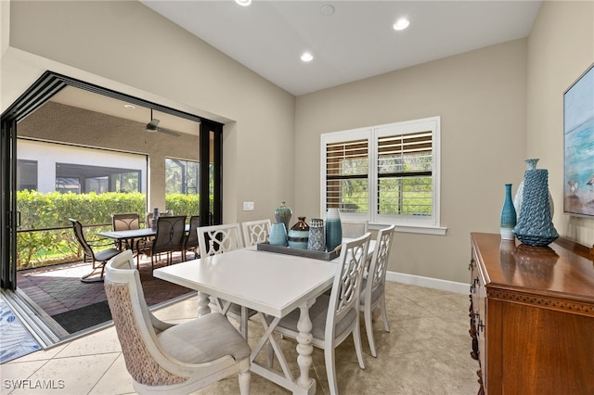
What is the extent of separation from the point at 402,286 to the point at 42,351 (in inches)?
144

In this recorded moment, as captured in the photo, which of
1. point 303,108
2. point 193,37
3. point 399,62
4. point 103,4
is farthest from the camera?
point 303,108

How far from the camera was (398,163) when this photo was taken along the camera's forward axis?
11.3ft

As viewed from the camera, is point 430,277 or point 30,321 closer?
point 30,321

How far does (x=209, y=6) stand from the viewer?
2.34 metres

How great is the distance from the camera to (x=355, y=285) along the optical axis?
167 centimetres

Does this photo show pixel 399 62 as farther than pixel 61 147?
No

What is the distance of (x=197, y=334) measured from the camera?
131cm

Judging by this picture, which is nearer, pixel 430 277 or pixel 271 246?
pixel 271 246

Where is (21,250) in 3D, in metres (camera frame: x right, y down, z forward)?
(-4.43, 0.86, 3.98)

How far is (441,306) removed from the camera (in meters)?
2.74

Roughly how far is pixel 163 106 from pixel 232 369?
261cm

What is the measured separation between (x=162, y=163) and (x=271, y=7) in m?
4.69

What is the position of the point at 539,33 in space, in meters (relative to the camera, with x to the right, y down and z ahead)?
(2.26, -1.52, 2.30)

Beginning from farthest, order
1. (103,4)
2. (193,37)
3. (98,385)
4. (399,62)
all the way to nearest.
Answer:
1. (399,62)
2. (193,37)
3. (103,4)
4. (98,385)

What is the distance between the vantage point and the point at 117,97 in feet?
7.74

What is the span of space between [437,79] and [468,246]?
7.09 feet

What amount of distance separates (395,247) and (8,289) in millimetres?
4959

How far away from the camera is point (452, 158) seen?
3.12 metres

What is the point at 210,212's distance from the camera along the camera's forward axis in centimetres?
331

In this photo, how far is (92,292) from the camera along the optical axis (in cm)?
317

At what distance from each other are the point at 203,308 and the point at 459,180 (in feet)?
10.4

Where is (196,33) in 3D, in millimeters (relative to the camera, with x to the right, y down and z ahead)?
(-1113, -1810, 2730)
